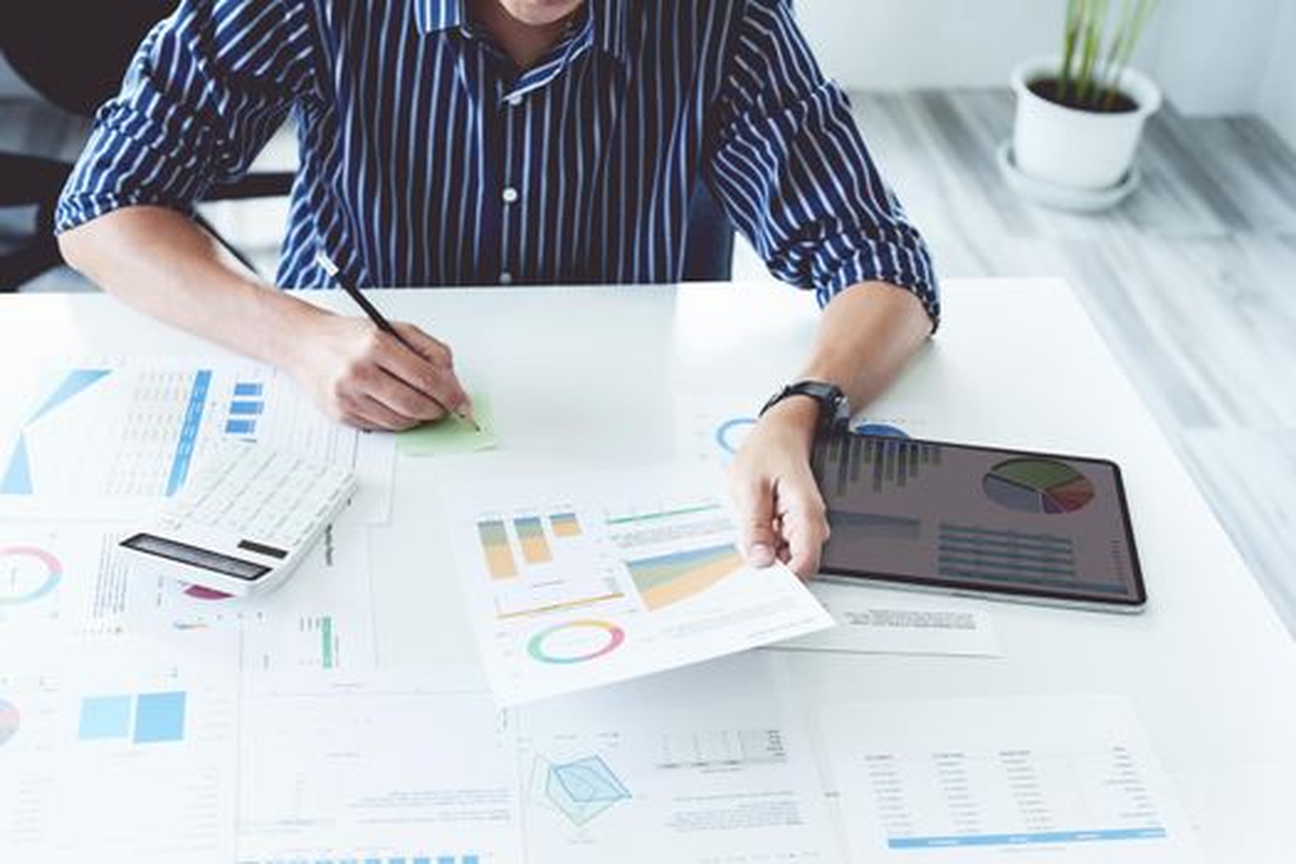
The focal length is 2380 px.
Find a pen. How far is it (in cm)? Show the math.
Position in the image: (378, 322)
Edges: (317, 253), (477, 430)
Size in pixels = √((477 − 317)² + (430 − 253)²) = 239 px
Actual size ≈ 17.7 cm
Depth = focal length × actual size / size in pixels = 2380 × 17.7 / 239 = 176.3 cm
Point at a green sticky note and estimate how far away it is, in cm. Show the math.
Position in the image: (452, 435)
Edges: (398, 448), (492, 423)
Size in pixels = √((492 − 398)² + (448 − 423)²) = 97 px
Actual size ≈ 7.2 cm
Depth = focal length × actual size / size in pixels = 2380 × 7.2 / 97 = 176.7 cm
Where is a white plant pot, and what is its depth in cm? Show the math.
Position in the image: (1077, 132)
Edges: (1015, 127), (1141, 134)
Size in pixels = √((1141 − 1015)² + (134 − 127)²) = 126 px
Actual size ≈ 18.2 cm
Depth = focal length × actual size / size in pixels = 2380 × 18.2 / 126 = 343.8 cm
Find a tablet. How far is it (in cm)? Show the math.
Position in the image: (978, 522)
Edges: (820, 490), (1136, 554)
Size in pixels = √((1136 − 820)² + (554 − 490)²) = 322 px
Actual size ≈ 22.9 cm
Depth = focal length × actual size / size in pixels = 2380 × 22.9 / 322 = 169.3 cm
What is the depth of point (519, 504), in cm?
168.7
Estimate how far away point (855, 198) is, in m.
1.94
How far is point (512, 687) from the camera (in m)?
1.52
